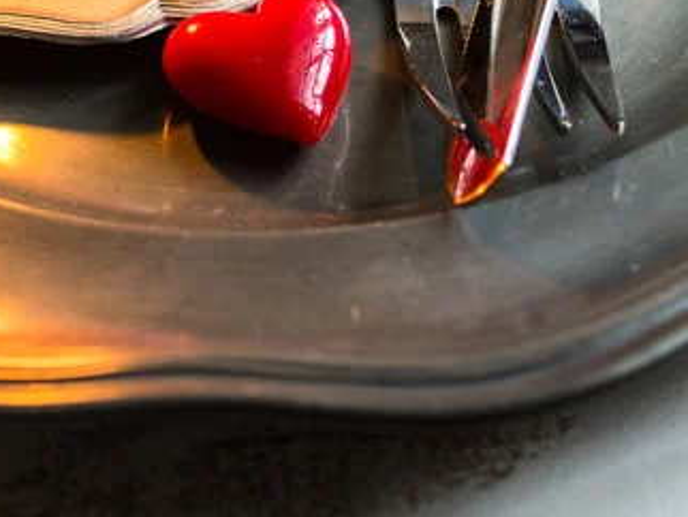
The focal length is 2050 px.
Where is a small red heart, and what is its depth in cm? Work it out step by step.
Position in the image: (266, 65)
Edges: (163, 67), (349, 63)
Size in the image = √((349 - 163)² + (67 - 63)²) = 186 px
Real size ≈ 2.5 cm
Depth = focal length × real size / size in the image = 2050 × 2.5 / 186 = 27.6 cm
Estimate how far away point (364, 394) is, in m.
0.244
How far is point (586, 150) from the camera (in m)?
0.275
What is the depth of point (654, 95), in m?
0.284
